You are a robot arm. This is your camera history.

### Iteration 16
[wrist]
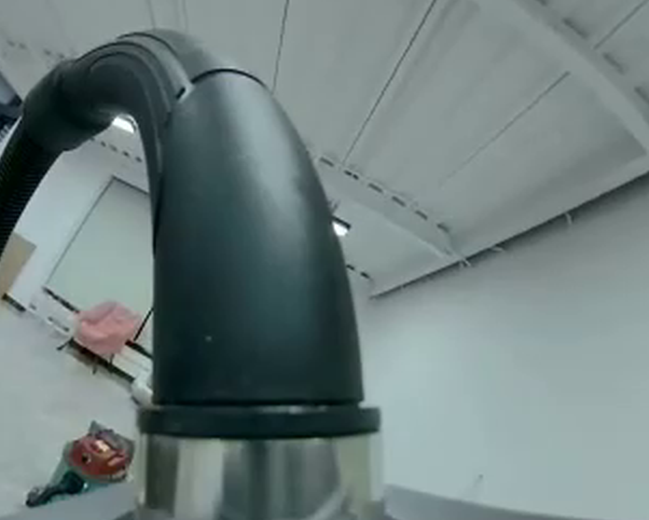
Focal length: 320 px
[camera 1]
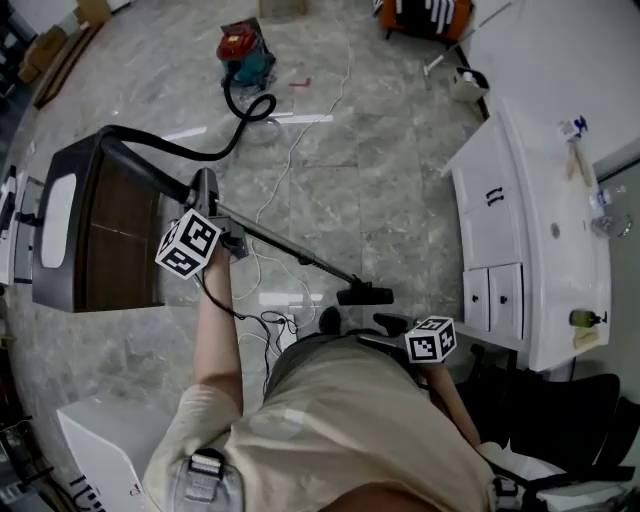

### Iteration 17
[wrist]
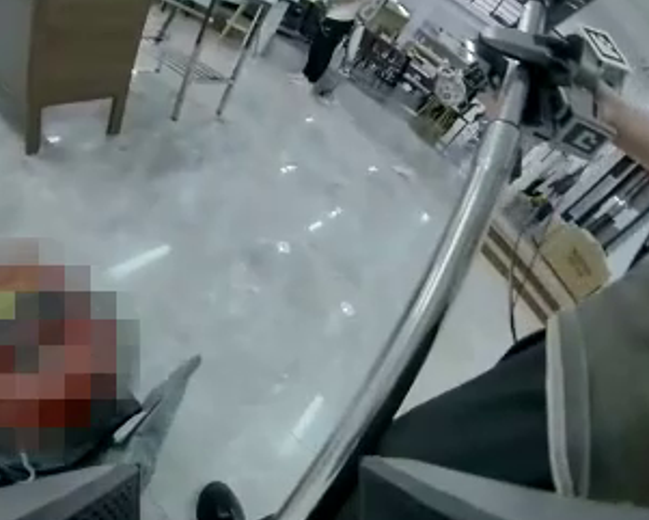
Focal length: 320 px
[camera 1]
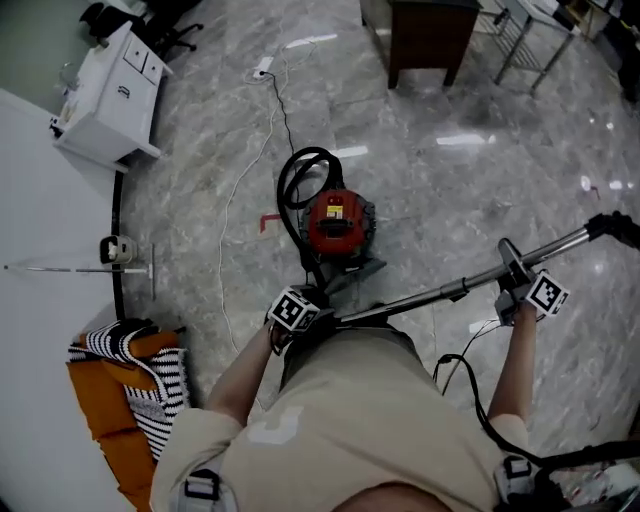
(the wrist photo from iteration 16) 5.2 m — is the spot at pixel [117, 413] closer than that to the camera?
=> yes
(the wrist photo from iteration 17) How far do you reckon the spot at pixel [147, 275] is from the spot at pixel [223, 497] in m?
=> 0.71 m
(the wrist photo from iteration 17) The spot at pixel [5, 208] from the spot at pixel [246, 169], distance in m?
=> 1.19 m
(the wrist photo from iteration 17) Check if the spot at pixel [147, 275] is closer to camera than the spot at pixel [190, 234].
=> yes
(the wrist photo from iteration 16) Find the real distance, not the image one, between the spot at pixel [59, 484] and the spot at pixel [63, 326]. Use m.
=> 3.72 m
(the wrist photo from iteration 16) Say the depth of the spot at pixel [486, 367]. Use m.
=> 2.07 m
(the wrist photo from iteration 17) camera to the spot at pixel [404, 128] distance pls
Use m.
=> 3.82 m
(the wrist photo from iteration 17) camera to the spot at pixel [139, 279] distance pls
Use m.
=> 0.93 m
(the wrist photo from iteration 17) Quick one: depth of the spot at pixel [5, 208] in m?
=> 0.77 m
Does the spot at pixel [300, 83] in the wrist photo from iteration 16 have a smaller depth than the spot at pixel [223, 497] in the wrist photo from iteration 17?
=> no
